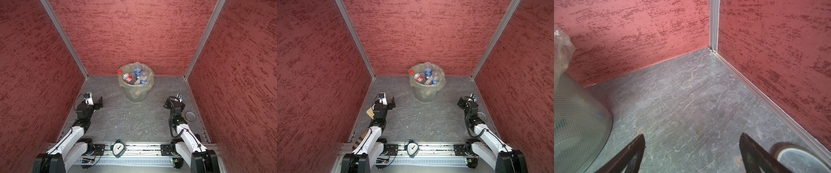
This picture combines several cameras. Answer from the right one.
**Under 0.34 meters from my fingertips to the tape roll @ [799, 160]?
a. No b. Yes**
b. Yes

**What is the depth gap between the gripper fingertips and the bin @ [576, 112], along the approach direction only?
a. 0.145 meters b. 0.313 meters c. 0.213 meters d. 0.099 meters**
d. 0.099 meters

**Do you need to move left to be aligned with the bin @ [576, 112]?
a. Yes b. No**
a. Yes

